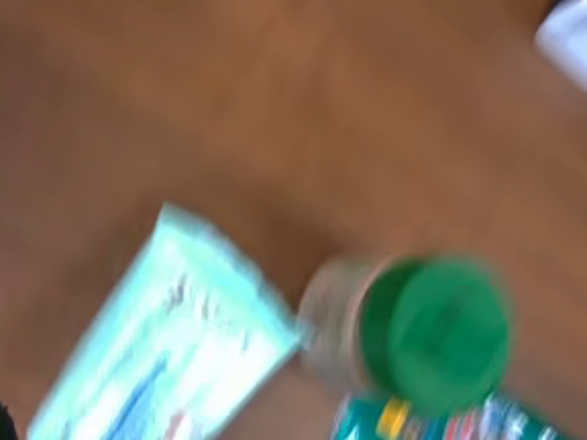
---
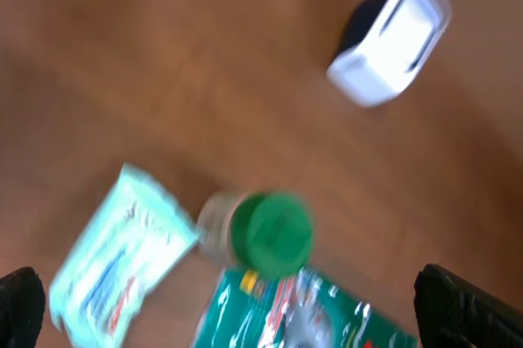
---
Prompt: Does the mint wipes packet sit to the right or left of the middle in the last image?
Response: left

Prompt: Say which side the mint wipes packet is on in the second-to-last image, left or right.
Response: left

